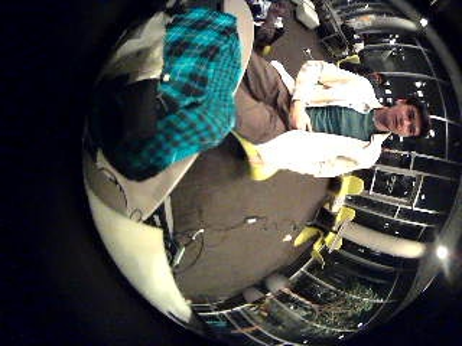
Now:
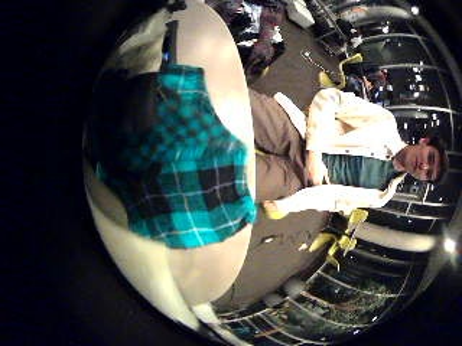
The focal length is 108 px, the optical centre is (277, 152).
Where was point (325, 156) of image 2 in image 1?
[308, 109]
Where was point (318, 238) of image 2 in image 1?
[303, 231]
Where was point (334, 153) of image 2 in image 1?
[316, 105]
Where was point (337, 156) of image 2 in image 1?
[319, 108]
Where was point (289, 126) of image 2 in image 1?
[279, 81]
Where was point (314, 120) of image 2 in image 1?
[299, 78]
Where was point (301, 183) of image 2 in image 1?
[285, 127]
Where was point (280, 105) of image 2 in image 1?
[275, 68]
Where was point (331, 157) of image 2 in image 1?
[314, 110]
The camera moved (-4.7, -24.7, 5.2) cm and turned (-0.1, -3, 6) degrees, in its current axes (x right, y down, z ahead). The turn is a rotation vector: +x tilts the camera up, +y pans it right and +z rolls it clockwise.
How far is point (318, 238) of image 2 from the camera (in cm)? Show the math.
In image 1: (303, 231)
Lens distortion: too large to triangulate
Depth by eye ≈ 185.1 cm
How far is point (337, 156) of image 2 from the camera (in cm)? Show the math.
In image 1: (319, 108)
Lens distortion: too large to triangulate
Depth by eye ≈ 42.2 cm
